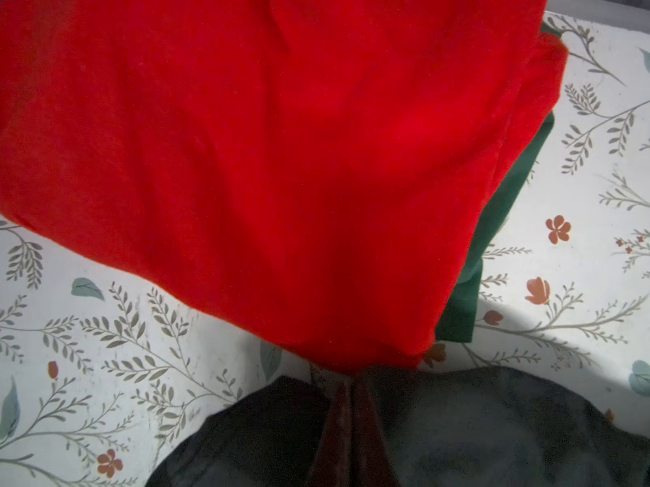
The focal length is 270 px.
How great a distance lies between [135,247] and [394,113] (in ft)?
0.413

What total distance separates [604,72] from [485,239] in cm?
15.0

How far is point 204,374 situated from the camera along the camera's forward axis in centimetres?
17.5

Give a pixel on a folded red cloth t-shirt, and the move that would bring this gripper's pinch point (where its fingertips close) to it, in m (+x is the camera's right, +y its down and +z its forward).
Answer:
[255, 169], offset (-0.039, -0.083, 0.034)

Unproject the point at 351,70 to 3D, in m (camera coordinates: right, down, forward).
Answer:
(0.013, -0.072, 0.122)

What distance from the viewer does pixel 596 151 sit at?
16.4 centimetres

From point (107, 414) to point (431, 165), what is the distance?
0.227 m

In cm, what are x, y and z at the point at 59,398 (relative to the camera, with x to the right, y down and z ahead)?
(-16.0, 8.8, 18.3)

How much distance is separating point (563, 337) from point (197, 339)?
0.225 meters

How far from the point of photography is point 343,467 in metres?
0.062

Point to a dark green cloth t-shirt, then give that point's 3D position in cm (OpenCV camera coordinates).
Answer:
[504, 201], at (10.4, -2.2, 14.8)

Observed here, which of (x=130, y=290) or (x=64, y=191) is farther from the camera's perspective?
(x=130, y=290)

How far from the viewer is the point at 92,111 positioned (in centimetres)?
13.4

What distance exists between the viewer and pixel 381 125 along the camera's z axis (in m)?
0.118

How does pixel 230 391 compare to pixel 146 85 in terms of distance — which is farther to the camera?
pixel 230 391

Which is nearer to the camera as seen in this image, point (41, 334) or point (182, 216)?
point (182, 216)

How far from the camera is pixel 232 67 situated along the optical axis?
0.129m

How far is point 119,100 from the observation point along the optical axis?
134 mm

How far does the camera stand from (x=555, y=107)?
0.559 feet
